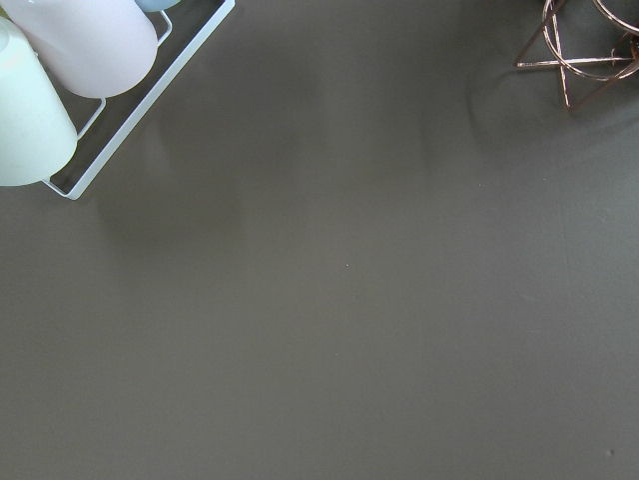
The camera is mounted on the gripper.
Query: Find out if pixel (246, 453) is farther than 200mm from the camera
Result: Yes
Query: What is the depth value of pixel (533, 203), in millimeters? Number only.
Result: 391
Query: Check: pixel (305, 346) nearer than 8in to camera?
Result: No
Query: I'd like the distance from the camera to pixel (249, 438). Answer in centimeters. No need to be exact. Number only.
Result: 37
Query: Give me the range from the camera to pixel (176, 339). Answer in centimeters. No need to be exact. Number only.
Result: 38
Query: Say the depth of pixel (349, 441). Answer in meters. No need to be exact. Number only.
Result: 0.37
